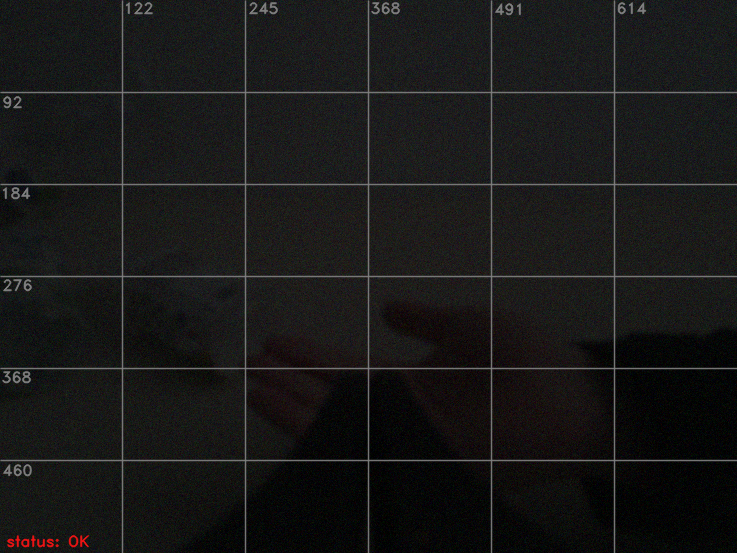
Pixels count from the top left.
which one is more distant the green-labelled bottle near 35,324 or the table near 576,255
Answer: the table
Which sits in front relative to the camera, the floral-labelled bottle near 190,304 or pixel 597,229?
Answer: the floral-labelled bottle near 190,304
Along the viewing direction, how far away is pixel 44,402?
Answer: ~40.8 cm
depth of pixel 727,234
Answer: ~58.4 cm
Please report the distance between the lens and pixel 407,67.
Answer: ~60.0 cm
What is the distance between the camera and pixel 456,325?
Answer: ~25.6 cm
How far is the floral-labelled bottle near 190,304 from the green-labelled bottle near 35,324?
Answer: ~10.6 cm
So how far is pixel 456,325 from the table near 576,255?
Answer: ~34.6 cm
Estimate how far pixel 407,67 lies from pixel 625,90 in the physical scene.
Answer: ~22.8 cm
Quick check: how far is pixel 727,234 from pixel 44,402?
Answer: ~63.5 cm
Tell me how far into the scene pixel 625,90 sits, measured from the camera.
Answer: ~59.5 cm
